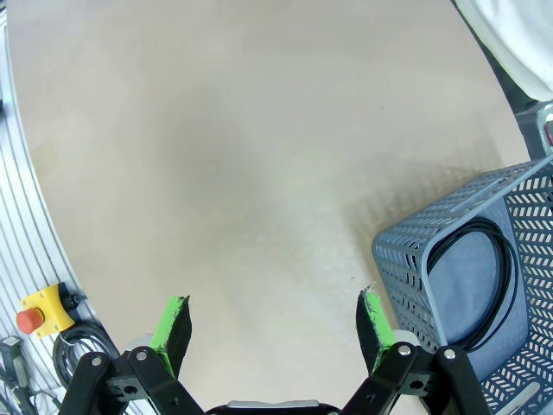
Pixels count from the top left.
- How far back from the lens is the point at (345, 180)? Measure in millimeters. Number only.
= 320
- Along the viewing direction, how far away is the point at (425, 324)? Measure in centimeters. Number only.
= 23.4
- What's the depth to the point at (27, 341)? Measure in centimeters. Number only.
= 43.0
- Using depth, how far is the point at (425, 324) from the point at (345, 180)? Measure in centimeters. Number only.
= 16.4
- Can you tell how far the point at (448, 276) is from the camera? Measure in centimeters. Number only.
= 33.0
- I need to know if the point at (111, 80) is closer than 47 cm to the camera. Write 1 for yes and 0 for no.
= 1
